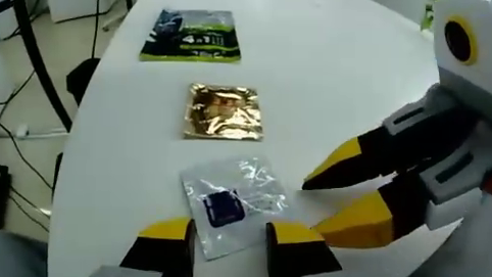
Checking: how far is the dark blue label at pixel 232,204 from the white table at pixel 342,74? Going straight from the dark blue label at pixel 232,204 to the white table at pixel 342,74 covers 22.8 cm.
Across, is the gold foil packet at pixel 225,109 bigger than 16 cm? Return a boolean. False
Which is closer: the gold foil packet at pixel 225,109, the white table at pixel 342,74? Checking the gold foil packet at pixel 225,109 against the white table at pixel 342,74, the one with less depth is the gold foil packet.
